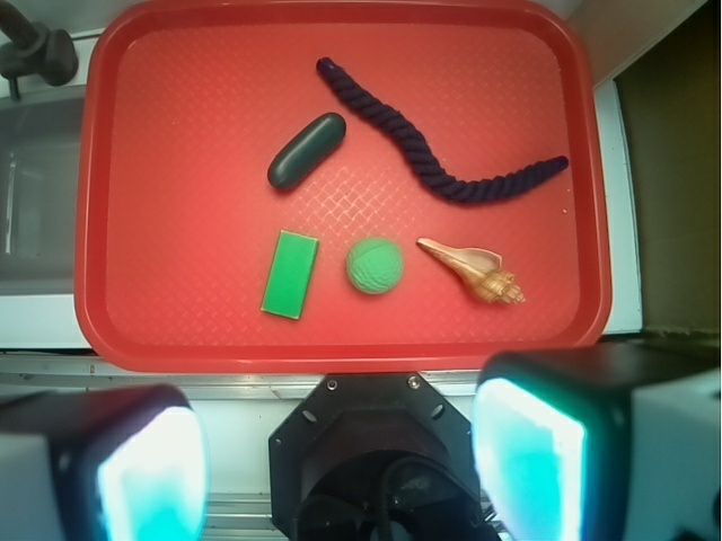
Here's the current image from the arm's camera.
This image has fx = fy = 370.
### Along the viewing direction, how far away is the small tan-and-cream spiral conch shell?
approx. 27.1 centimeters

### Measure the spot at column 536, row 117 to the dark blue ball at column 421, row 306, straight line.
not in this picture

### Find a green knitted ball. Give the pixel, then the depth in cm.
column 373, row 266, 25.4 centimeters

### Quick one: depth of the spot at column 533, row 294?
approx. 29.2 centimeters

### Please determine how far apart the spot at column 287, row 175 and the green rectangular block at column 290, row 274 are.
approx. 7.3 centimeters

